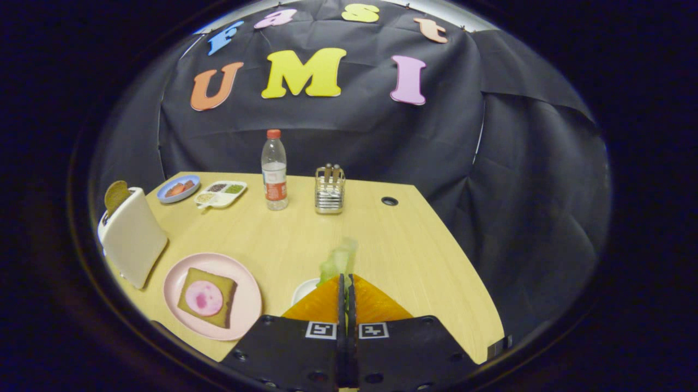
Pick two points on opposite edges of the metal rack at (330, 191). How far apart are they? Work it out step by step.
Real size ≈ 7.6 cm
Edges: (315, 188), (344, 189)
Size in pixels = √((344 - 315)² + (189 - 188)²) = 29 px
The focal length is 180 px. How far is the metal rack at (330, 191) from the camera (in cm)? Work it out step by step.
Distance = focal length × real size / size in pixels = 180 × 7.6 / 29 = 47.2 cm
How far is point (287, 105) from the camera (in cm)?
62.2
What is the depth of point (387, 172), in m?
0.846
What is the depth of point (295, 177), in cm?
66.9
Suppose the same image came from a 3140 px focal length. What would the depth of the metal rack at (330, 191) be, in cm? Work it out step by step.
Distance = focal length × real size / size in pixels = 3140 × 7.6 / 29 = 822.9 cm
